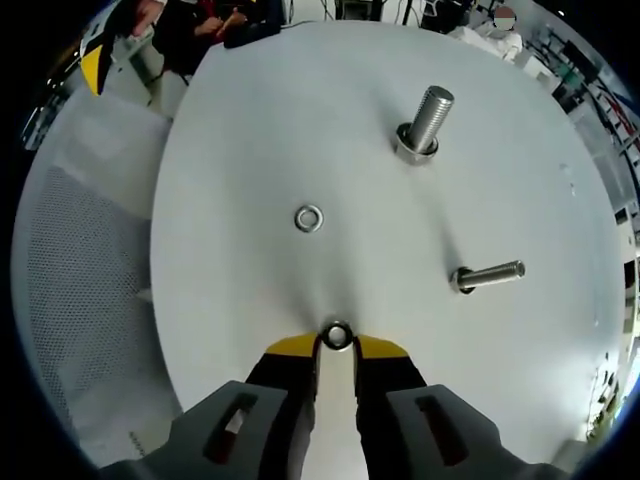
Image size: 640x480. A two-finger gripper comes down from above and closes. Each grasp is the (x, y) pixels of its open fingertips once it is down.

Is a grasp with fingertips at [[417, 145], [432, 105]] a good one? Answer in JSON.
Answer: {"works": true}

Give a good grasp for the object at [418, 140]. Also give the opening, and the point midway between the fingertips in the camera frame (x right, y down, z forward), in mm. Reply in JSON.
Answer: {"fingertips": [[396, 119], [453, 128]], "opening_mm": 47, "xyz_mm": [70, -87, 121]}

